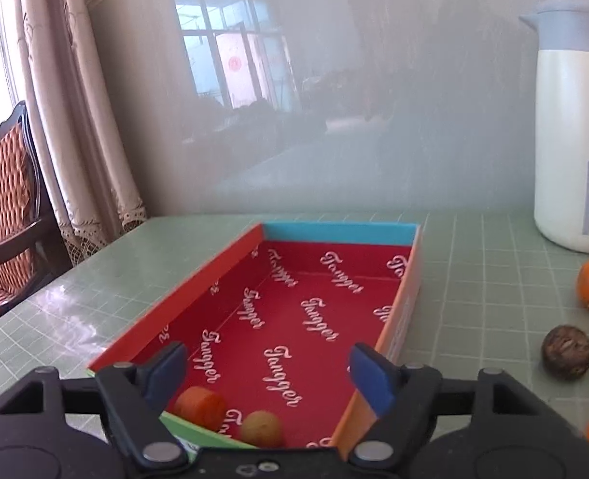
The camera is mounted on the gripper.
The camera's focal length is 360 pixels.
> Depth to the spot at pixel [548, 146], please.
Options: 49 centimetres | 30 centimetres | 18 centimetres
30 centimetres
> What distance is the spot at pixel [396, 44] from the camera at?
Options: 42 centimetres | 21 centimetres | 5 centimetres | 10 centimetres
42 centimetres
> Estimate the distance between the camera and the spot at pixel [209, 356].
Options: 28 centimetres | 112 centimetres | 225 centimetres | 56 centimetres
28 centimetres
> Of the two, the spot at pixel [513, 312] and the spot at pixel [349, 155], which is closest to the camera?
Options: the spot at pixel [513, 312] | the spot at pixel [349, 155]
the spot at pixel [513, 312]
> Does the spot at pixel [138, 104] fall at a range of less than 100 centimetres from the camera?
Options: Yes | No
Yes
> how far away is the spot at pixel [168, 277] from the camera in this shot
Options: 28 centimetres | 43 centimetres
43 centimetres
